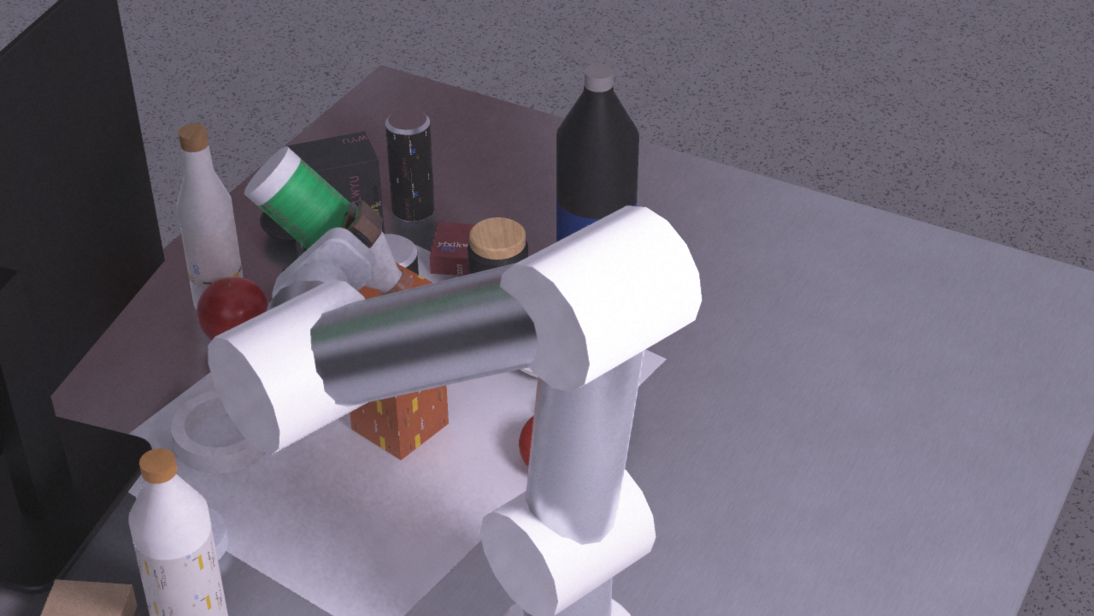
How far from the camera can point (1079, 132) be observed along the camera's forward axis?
3.62m

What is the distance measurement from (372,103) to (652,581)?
914 millimetres

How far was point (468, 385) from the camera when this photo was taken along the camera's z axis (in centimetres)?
183.3

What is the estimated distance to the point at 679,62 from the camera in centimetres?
385.1

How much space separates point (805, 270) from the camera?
78.28 inches

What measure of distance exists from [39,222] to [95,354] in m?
0.30

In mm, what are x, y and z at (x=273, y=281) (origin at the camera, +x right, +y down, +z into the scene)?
(-320, -31, 1977)

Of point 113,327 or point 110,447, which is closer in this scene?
point 110,447

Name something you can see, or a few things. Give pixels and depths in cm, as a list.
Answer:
- can (410, 165): 200.9 cm

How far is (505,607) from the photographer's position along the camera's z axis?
1.59 meters

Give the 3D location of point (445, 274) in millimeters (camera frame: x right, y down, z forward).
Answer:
(-119, -40, 1984)

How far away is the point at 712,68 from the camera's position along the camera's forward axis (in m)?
3.83

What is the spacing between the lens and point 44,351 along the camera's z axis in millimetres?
1655

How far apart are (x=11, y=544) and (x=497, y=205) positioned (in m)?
0.73

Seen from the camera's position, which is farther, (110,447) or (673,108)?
(673,108)

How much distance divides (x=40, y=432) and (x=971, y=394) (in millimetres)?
963

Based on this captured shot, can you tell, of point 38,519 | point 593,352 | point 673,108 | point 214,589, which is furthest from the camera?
point 673,108

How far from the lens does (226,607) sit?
156.3 centimetres
